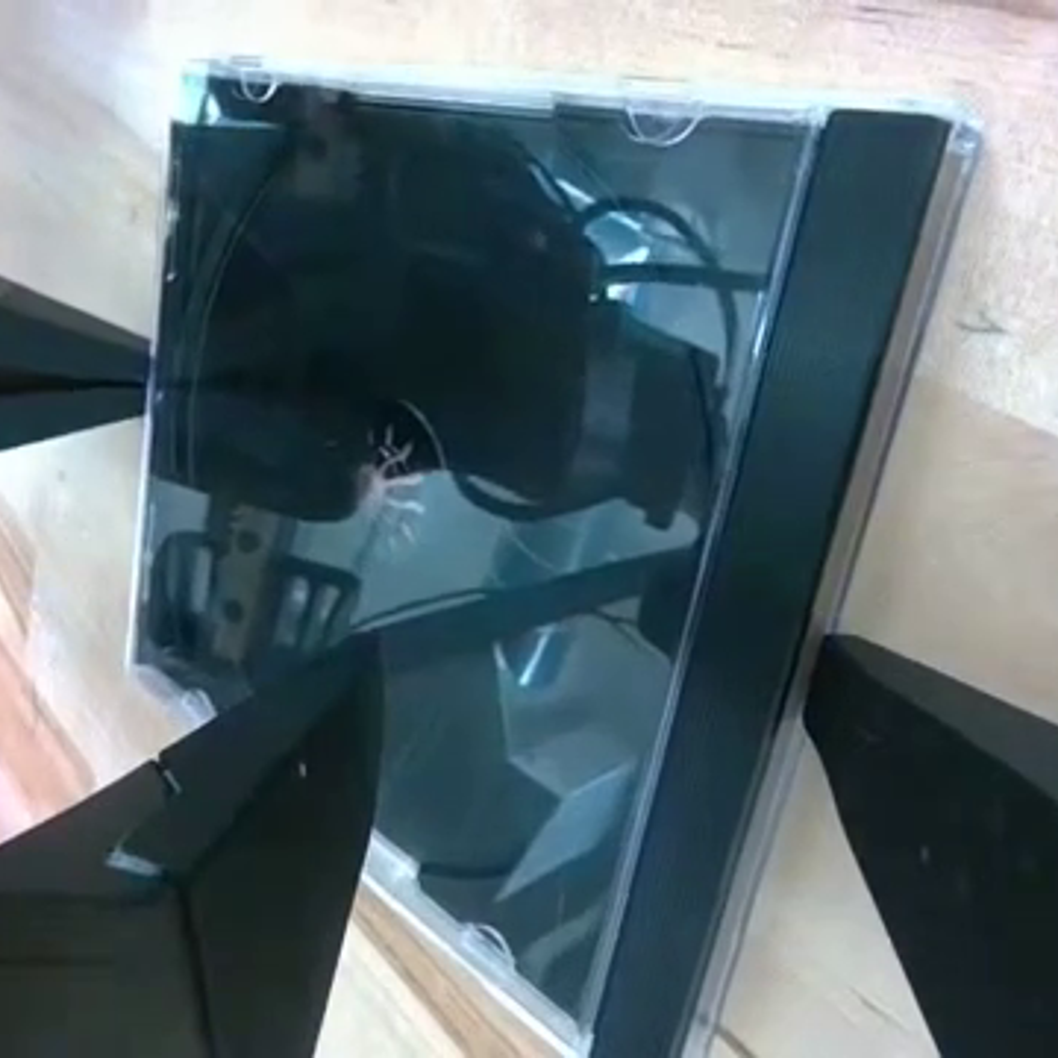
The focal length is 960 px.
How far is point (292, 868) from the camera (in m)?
0.075
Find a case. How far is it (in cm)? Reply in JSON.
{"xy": [542, 307], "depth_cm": 12.3}
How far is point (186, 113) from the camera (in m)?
0.173
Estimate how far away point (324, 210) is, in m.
0.150
